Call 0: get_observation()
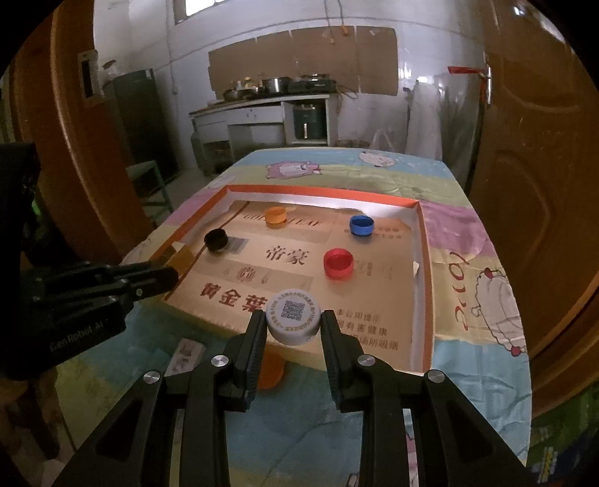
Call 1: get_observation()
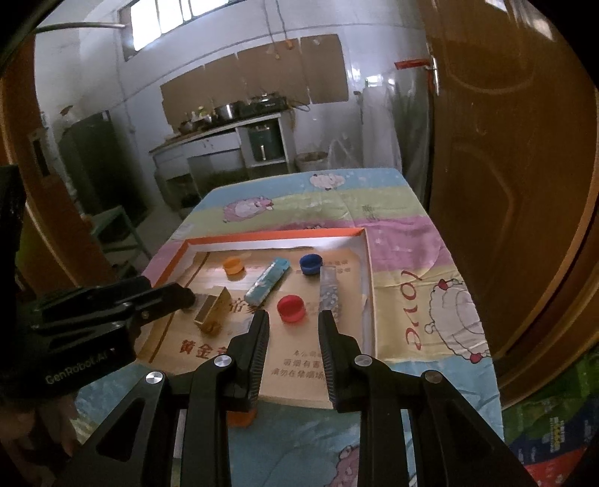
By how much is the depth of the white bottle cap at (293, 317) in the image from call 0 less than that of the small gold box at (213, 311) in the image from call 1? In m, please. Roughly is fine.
0.15 m.
